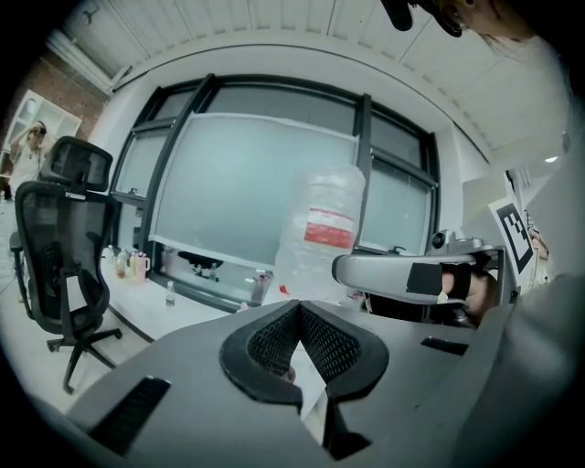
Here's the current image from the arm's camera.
What is the depth value of pixel (x=186, y=269) in cm? Format: JSON
Answer: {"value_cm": 106}
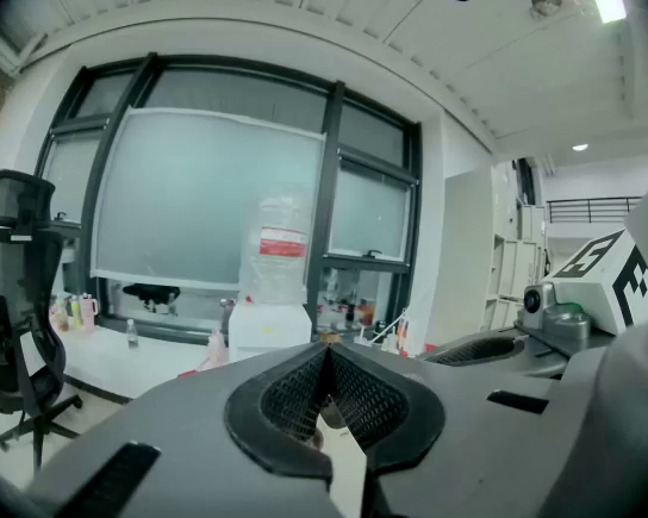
What is the depth value of the dispenser at (x=269, y=323) in cm? Format: JSON
Answer: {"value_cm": 60}
